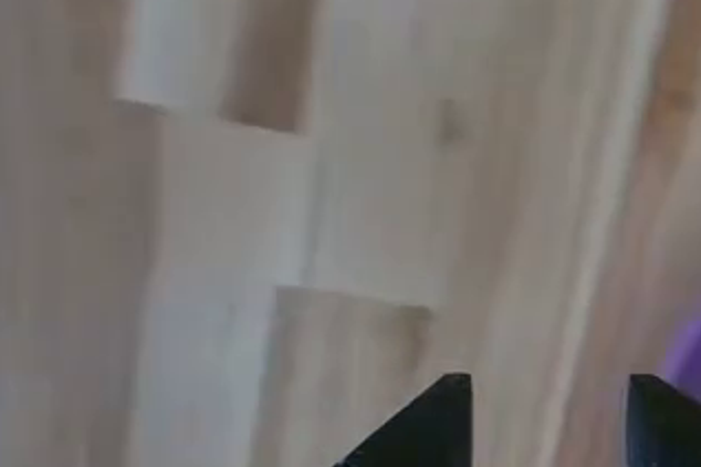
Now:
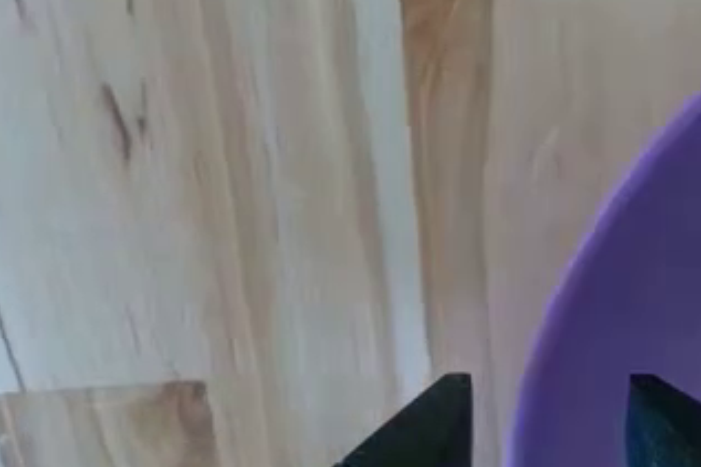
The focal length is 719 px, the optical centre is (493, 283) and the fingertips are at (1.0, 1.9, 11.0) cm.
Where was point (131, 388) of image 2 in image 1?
[384, 304]
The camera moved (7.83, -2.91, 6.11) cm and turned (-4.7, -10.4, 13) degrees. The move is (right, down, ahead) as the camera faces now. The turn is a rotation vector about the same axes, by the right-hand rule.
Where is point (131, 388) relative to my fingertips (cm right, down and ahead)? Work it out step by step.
In image 1: (384, 304)
Lens distortion: small
With the camera's turn undone = (384, 304) rotated by (4.7, 10.4, -13) degrees = (515, 254)
Shift in x = 515 - 131 = 384 px
Pixels from centre = 515 - 493 = 22 px
Depth = (focal length * move right - pixels from centre * move ahead) / shift = (719 * 7.83 - 22 * 6.11) / 384 = (5629.77 - 134.42) / 384 = 5495.35 / 384 = 14.3 cm
Right of the camera = (x - centre x) * depth / focal length = (131 - 493) * 14.3 / 719 = -7.2 cm
Down from the camera = (y - centre y) * depth / focal length = (388 - 283) * 14.3 / 719 = 2.1 cm
Offset = (right, down, depth) - fingertips = (-7.2, 2.1, 14.3) - (1.0, 1.9, 11.0) = (-8.2, 0.2, 3.3) cm
Would the fingertips close on that exact spot? no
